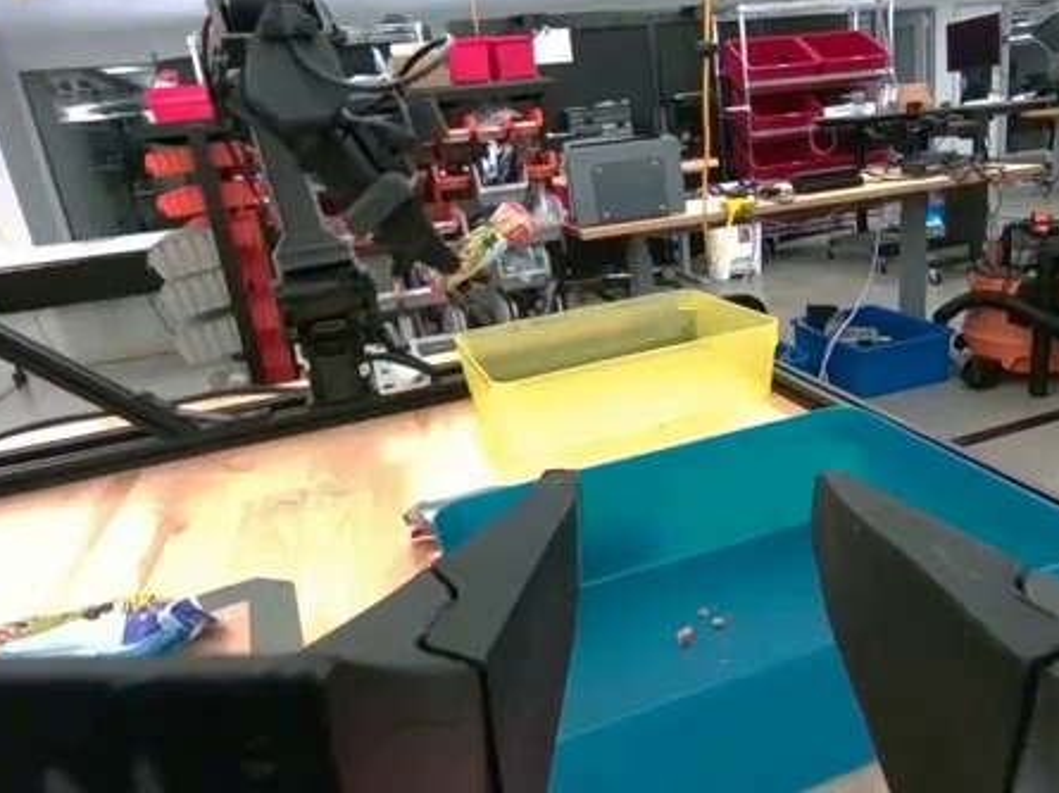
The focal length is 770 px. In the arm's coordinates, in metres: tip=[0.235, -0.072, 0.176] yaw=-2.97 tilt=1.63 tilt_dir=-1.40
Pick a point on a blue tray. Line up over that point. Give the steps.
Blue tray: at (724, 713)
Spot straight below the gripper: below the picture
Offset right in the picture ≈ 0.009 m
Offset up in the picture ≈ 0.120 m
Picture right, in the arm's axes = (cos(yaw), sin(yaw)) = (cos(-2.97), sin(-2.97)) = (-0.985, -0.171)
Picture up, in the arm's axes = (-sin(yaw), cos(yaw)) = (0.171, -0.985)
Move = offset right × picture right + offset up × picture up = 0.009 × (-0.985, -0.171) + 0.120 × (0.171, -0.985) = (0.012, -0.120) m
Target = tip + move = (0.235, -0.072) + (0.012, -0.120) = (0.247, -0.192) m
Length of the move = √(0.012² + (-0.120)²) = 0.121 m
Lined up before moving (within 0.02 m)? 0.121 ≥ 0.02, so no
